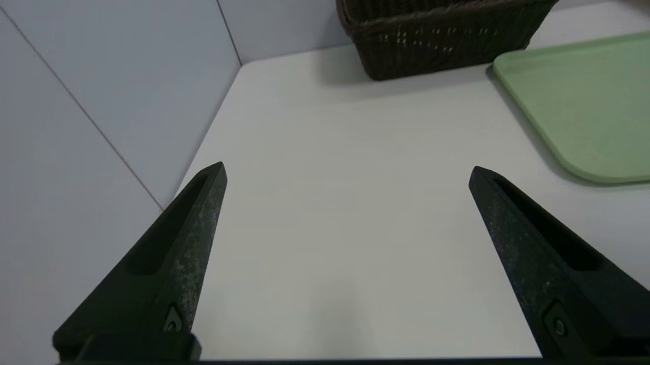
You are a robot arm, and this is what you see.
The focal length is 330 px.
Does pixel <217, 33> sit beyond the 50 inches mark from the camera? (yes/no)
no
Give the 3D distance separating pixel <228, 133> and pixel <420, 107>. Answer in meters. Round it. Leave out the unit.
0.28
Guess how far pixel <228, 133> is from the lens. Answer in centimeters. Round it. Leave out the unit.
49
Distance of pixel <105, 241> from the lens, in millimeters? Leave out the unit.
297
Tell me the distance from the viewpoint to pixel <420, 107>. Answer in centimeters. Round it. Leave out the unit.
44
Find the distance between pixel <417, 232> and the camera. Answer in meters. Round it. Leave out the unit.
0.29
